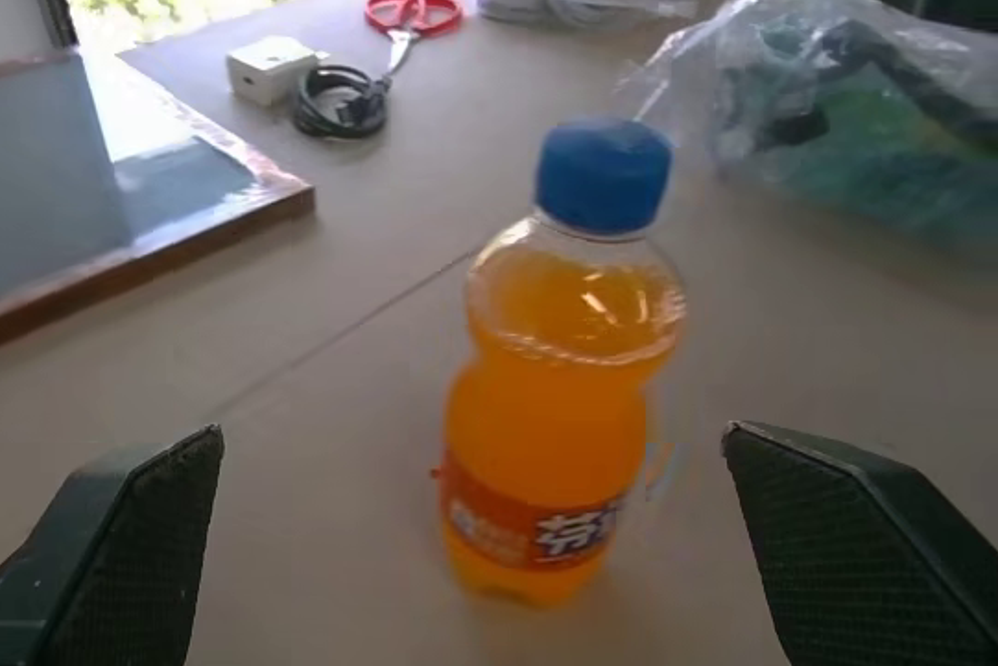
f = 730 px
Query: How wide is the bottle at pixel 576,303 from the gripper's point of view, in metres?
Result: About 0.045 m.
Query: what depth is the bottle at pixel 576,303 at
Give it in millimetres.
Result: Approximately 169 mm.
